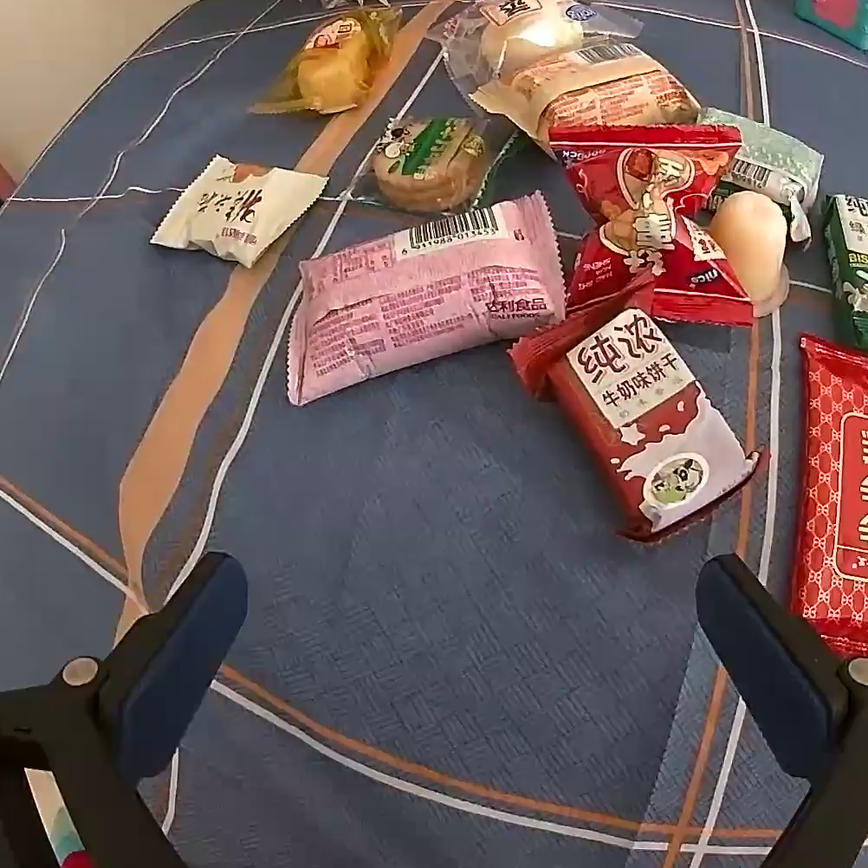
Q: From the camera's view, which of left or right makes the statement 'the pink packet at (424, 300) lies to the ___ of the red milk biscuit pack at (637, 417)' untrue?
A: right
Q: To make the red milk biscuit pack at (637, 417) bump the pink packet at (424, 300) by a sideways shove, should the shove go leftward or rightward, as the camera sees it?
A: leftward
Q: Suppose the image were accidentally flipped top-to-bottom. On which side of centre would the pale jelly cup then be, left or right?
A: right
